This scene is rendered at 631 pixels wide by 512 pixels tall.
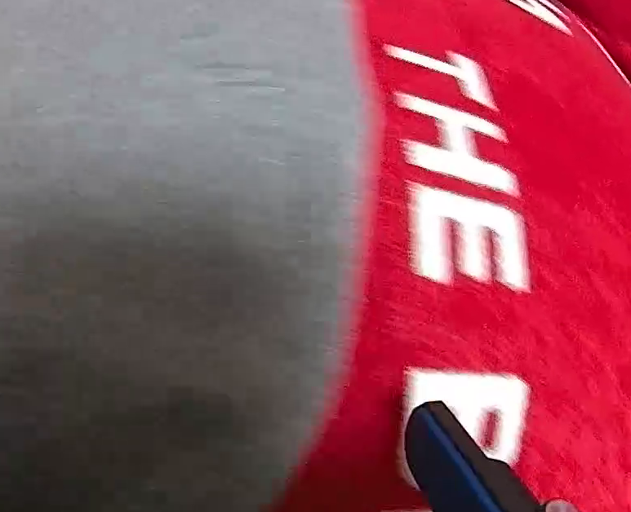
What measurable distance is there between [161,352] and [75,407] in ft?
0.075

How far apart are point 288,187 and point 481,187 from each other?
0.228 ft

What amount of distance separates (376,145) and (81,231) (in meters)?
0.088

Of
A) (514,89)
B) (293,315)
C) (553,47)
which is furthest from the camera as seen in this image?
(553,47)

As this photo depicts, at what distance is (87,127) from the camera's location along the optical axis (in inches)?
4.62

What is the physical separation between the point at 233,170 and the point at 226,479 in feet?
0.245

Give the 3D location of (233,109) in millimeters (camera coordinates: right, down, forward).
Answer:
(-21, -40, 133)

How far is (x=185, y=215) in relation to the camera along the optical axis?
0.116 metres

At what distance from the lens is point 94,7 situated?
5.51 inches

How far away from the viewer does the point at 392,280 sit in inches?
5.16

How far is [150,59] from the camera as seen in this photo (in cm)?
13.4

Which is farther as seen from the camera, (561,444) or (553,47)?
(553,47)

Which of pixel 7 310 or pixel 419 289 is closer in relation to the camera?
pixel 7 310

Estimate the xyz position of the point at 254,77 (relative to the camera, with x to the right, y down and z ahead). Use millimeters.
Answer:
(-16, -52, 141)

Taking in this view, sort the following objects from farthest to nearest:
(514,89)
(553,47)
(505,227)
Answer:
(553,47)
(514,89)
(505,227)

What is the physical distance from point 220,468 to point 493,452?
7.5cm

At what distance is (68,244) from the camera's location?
4.10 inches

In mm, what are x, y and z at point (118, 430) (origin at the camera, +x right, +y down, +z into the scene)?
(-41, 38, 98)

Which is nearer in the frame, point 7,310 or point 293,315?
point 7,310

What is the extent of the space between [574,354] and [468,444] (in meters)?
0.073

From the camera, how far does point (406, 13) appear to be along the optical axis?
206 millimetres

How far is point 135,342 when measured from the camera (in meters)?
0.103

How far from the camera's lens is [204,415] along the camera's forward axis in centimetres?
10.4
